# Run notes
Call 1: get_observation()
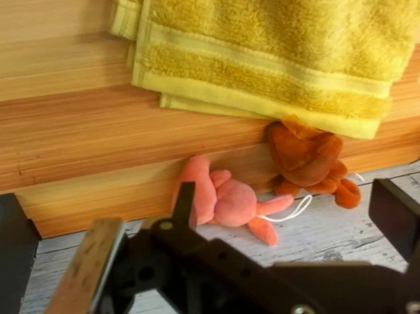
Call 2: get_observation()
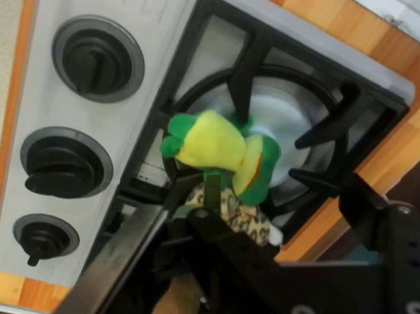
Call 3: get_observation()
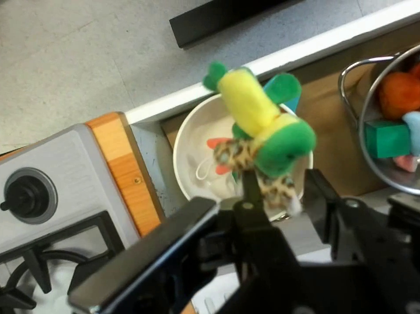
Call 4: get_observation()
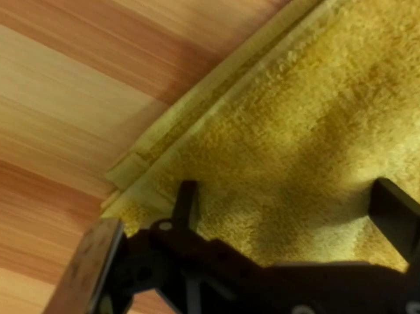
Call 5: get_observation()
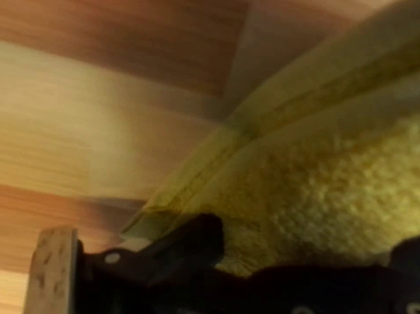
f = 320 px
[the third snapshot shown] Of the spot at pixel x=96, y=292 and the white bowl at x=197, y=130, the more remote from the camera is the white bowl at x=197, y=130.
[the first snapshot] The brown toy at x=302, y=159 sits 21.2 cm from the camera.
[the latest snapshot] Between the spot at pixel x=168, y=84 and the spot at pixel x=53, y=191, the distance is 6.7 cm.
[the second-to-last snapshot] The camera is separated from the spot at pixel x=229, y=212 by 16.1 cm.
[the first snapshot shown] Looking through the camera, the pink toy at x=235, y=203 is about 22.3 cm away.
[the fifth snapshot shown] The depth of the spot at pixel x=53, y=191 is 13.0 cm.
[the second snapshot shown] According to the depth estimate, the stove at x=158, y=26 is 17.0 cm from the camera.
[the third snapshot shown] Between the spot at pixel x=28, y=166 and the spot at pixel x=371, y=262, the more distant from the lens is the spot at pixel x=28, y=166.
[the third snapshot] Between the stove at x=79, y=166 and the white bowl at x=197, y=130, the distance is 11.0 cm.
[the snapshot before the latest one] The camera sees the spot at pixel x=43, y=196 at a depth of 16.5 cm.
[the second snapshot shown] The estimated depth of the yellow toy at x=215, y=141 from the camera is 17.0 cm.
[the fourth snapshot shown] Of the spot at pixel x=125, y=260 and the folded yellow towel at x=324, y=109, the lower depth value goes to the spot at pixel x=125, y=260.
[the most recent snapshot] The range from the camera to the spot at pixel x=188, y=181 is 11.9 cm.
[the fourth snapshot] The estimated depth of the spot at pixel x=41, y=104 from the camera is 15.2 cm.
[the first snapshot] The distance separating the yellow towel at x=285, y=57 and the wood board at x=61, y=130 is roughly 14.1 cm.
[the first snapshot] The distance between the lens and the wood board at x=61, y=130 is 20.1 cm.
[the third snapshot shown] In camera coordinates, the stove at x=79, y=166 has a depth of 27.3 cm.
